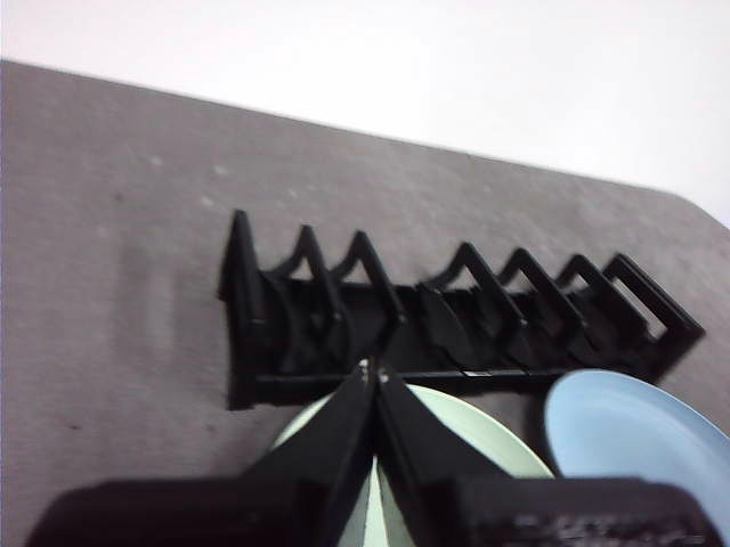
> Given 30 cm, is the green plate at (473, 429) nearer the camera than that? (yes/no)
no
> Let me know the depth of the point at (208, 463). Give it in cm.
From the look of it, the point at (208, 463) is 30.0 cm from the camera.
> Pick the farther one: the point at (254, 18) or the point at (305, 508).
Of the point at (254, 18) and the point at (305, 508), the one with the larger depth is the point at (254, 18).
> How far is the green plate at (473, 429) from the point at (508, 426) in cm?
The real-world distance between the green plate at (473, 429) and the point at (508, 426) is approximately 5.4 cm.
